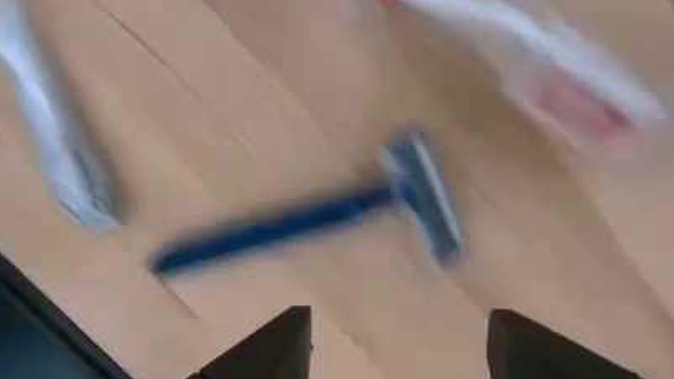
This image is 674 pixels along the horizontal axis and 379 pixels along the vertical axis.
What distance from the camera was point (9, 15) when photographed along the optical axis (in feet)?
0.64

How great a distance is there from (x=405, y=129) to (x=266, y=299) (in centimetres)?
8.5

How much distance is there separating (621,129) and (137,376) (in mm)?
217

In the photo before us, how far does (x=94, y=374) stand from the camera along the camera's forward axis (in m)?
0.24

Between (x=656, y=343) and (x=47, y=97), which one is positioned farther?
(x=47, y=97)

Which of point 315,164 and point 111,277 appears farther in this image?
point 111,277

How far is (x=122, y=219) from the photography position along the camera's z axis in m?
0.21

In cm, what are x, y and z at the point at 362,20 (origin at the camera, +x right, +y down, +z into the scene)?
(0.7, -4.7, 15.6)

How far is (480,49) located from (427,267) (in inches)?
2.75

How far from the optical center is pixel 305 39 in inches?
6.43

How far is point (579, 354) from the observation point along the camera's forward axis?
0.08m

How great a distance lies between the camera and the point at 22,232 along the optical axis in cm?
23.1

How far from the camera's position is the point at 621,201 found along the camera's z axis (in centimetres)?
14.9

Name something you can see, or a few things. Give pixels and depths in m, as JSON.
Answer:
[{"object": "silver tube", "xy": [47, 117], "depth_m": 0.196}, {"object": "red-and-white toothbrush", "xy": [497, 32], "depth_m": 0.146}]

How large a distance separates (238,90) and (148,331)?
0.380 feet

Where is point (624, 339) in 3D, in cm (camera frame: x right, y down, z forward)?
(9.0, 4.7, 16.2)

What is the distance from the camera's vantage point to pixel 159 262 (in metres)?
0.21

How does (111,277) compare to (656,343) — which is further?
(111,277)
